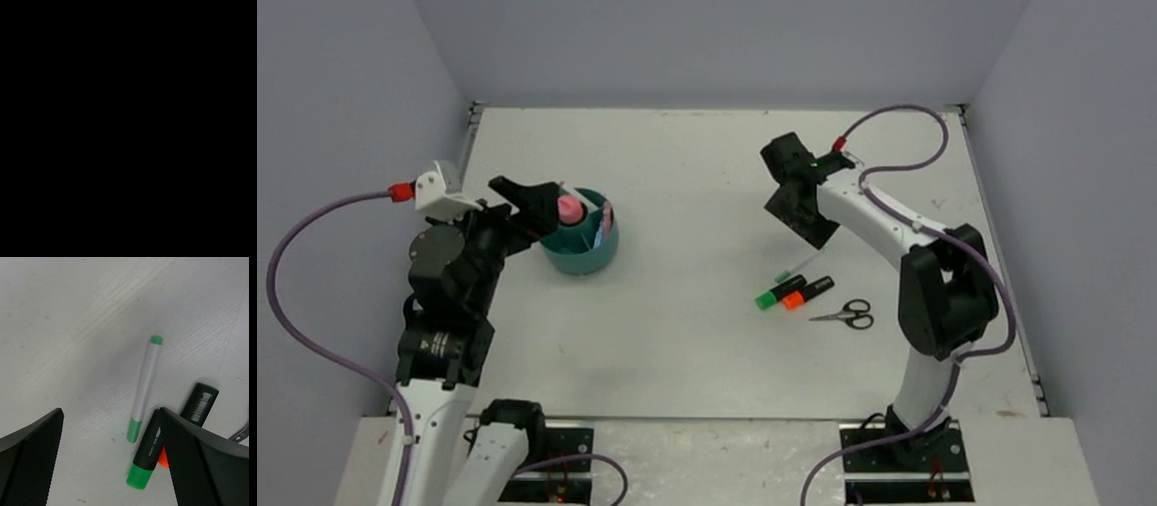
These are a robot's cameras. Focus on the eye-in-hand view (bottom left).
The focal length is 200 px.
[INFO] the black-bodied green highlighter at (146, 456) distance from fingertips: 11.4 cm
